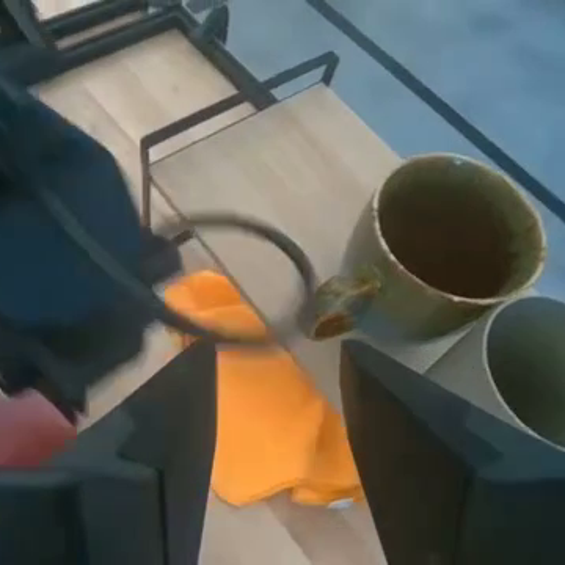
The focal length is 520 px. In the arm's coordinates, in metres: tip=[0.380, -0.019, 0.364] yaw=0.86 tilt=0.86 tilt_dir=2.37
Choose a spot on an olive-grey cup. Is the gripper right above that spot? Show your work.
Olive-grey cup: at (554, 377)
Where the gripper would land: (219, 512)
Error right in the image ~ 0.168 m
Error up in the image ~ 0.051 m
Image right, in the arm's axes = (cos(yaw), sin(yaw)) = (cos(0.86), sin(0.86)) = (0.652, 0.758)
Image up, in the arm's axes = (-sin(yaw), cos(yaw)) = (-0.758, 0.652)
Move = error right * image right + error up * image up = 0.168 * (0.652, 0.758) + 0.051 * (-0.758, 0.652) = (0.071, 0.161) m
New position = tip + move = (0.380, -0.019) + (0.071, 0.161) = (0.451, 0.142) m
Length of the move = sqrt(0.071**2 + 0.161**2) = 0.176 m
Lined up (within 0.02 m)? 0.176 >= 0.02, so no
